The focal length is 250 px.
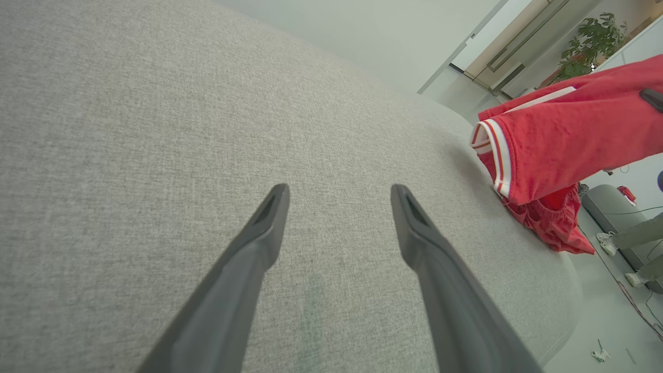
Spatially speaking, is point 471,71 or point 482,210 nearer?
point 482,210

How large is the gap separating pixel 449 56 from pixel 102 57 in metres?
0.85

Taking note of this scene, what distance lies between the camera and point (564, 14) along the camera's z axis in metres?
2.68

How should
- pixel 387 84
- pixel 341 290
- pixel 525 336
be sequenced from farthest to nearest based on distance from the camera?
pixel 387 84 → pixel 525 336 → pixel 341 290

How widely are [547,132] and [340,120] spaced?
0.25 m

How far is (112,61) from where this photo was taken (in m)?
0.15

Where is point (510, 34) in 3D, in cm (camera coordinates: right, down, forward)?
(207.8, -167.8, 282.2)

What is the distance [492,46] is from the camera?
2.92m

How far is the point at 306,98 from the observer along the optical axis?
23.8 cm

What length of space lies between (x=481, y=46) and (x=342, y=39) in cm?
307.4

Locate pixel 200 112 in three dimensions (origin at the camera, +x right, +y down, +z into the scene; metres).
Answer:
(-0.085, -0.044, 0.162)

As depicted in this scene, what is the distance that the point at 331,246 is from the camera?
0.16m

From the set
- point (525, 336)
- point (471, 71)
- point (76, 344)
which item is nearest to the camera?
point (76, 344)

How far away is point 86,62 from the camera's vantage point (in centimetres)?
14.0

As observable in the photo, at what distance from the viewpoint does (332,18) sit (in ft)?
1.99

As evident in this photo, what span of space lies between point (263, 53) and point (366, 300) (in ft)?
0.79

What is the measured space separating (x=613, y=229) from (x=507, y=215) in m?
2.81

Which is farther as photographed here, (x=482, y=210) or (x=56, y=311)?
(x=482, y=210)

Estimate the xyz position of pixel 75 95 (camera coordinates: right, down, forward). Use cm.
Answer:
(-13.5, -4.5, 12.6)

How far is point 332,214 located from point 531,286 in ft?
0.95

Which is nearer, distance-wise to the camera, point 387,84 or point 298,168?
point 298,168

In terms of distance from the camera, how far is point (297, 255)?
5.74 inches

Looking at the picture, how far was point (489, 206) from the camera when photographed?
1.077 ft
